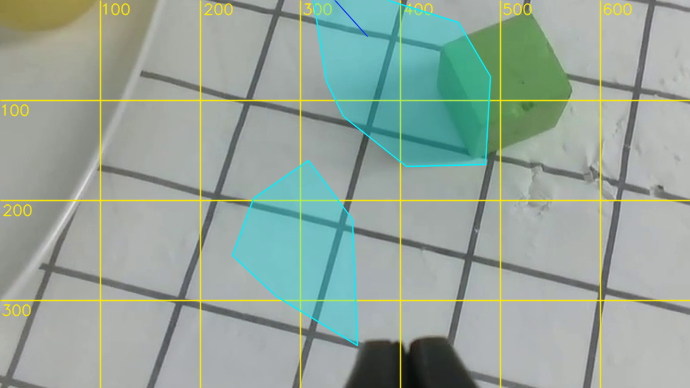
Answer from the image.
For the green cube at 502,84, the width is 4.6 cm.
